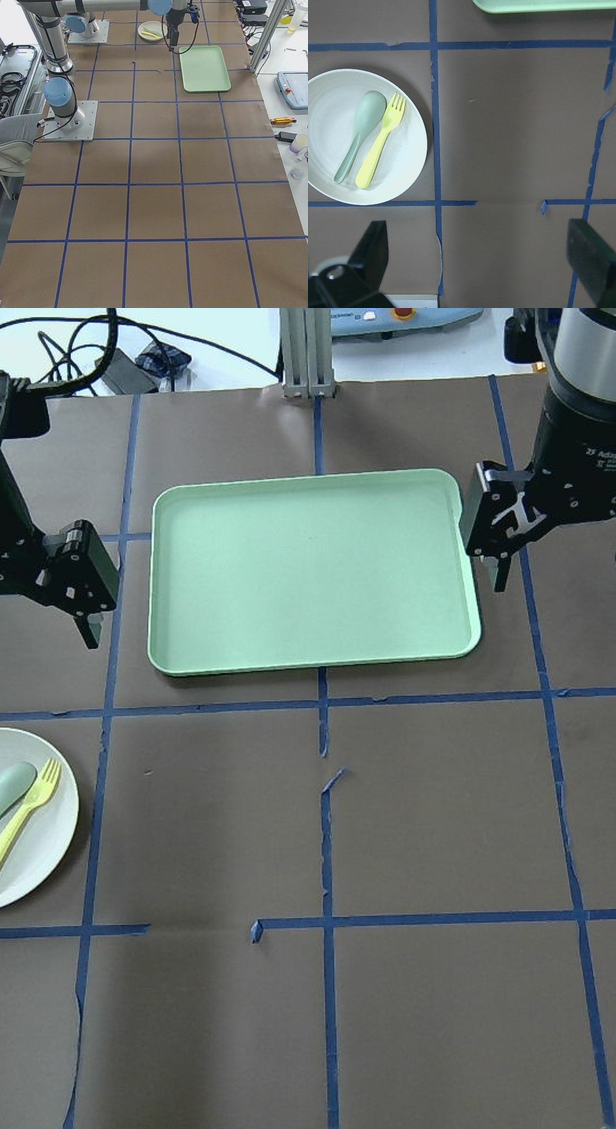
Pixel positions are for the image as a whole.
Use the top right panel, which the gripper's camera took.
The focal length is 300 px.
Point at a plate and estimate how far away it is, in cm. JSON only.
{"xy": [315, 134], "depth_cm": 43.4}
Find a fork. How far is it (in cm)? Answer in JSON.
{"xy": [381, 142], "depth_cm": 43.1}
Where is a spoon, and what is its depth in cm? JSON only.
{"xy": [359, 132], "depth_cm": 42.0}
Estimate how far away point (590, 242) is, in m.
0.12
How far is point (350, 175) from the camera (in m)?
0.46
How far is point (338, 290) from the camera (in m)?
0.09
